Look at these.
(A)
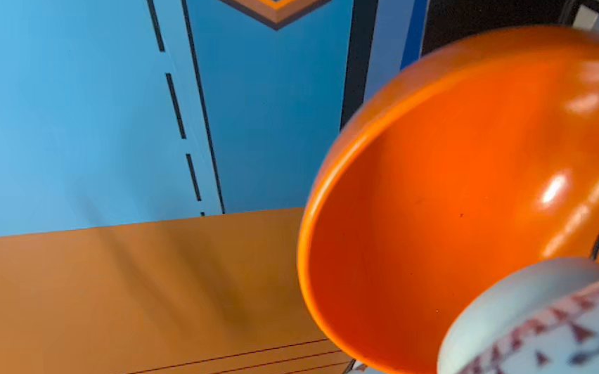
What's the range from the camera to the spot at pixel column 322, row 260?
The spot at pixel column 322, row 260 sits about 127 mm away.
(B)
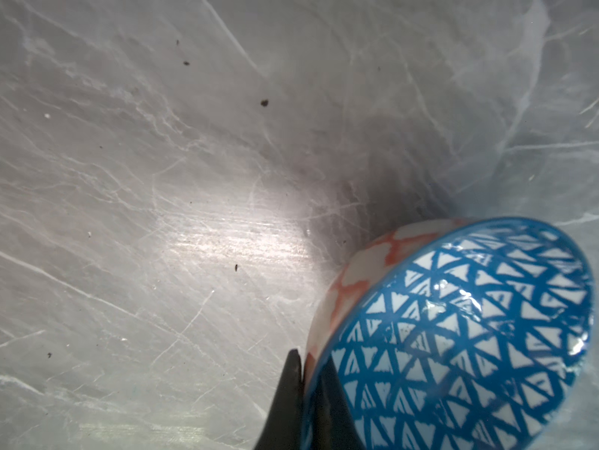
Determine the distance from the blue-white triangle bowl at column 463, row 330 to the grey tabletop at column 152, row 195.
Straight line: 165 mm.
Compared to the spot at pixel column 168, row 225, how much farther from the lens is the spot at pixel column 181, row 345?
Approximately 36 mm.
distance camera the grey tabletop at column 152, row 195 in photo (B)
It's about 123 mm away.
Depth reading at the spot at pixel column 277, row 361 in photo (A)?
It's roughly 472 mm from the lens.
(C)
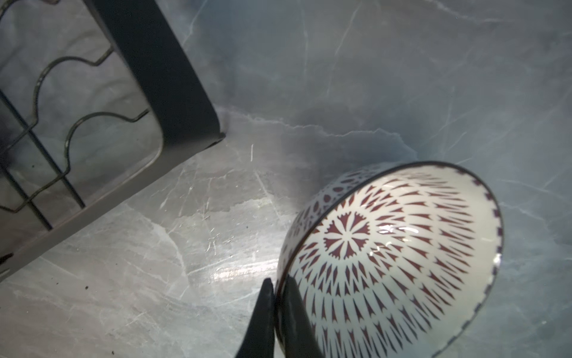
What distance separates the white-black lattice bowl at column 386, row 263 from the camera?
Its depth is about 131 mm.
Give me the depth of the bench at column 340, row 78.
129 mm, roughly.
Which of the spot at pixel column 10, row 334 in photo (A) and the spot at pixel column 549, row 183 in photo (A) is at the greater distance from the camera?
I think the spot at pixel column 10, row 334 in photo (A).
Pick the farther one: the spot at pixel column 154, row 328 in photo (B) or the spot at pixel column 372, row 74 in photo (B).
The spot at pixel column 154, row 328 in photo (B) is the farther one.
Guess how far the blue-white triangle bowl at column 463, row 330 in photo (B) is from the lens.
The camera is 125 mm from the blue-white triangle bowl at column 463, row 330 in photo (B).
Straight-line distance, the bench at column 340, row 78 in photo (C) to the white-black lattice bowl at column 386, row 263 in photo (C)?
About 117 mm, straight-line.
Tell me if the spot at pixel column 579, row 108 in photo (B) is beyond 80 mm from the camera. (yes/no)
Yes.
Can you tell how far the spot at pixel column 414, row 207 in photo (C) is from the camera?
That's 114 mm.
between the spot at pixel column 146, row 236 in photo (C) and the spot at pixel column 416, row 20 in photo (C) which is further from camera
The spot at pixel column 146, row 236 in photo (C), I'd say.
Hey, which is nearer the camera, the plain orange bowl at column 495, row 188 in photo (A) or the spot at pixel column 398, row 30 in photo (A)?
Closer: the plain orange bowl at column 495, row 188 in photo (A)
